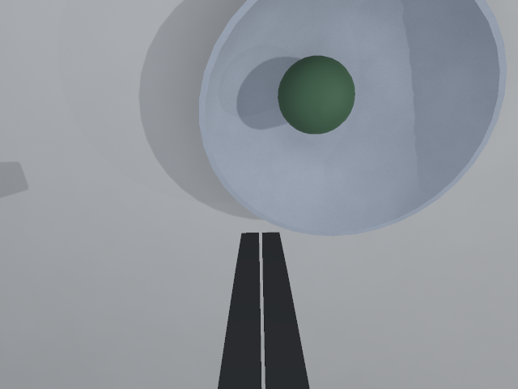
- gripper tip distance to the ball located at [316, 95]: 0.085 m
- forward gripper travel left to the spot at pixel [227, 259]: 0.122 m
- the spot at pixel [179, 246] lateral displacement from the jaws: Left 0.055 m
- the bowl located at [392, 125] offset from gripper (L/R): Right 0.075 m
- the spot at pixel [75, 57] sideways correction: Left 0.092 m
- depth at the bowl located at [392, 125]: 0.222 m
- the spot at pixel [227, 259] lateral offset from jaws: Left 0.022 m
